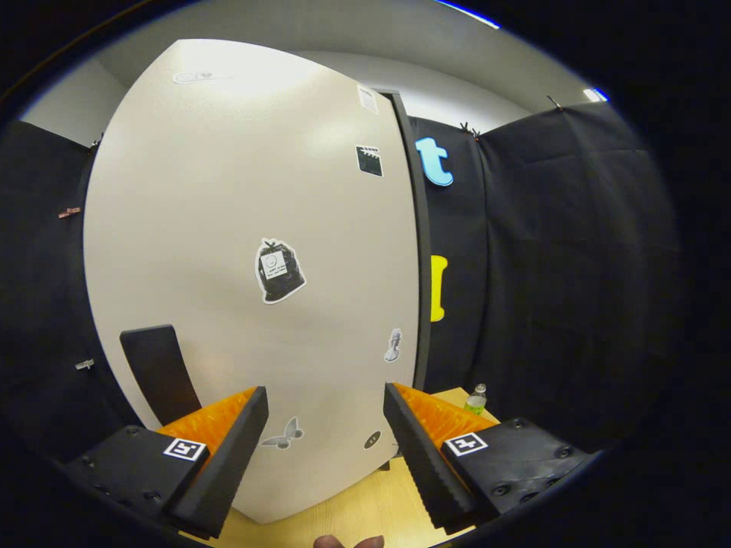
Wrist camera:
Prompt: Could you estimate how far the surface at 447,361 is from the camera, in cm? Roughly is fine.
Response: It's roughly 111 centimeters from the lens.

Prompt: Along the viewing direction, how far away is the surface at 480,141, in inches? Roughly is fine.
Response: Around 42 inches.

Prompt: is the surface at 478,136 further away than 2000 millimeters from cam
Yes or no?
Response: no

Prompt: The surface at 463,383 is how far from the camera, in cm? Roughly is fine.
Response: 117 centimeters.

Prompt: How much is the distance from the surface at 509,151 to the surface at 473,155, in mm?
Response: Approximately 211 millimeters.

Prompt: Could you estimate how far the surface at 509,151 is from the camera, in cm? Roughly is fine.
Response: Close to 91 centimeters.

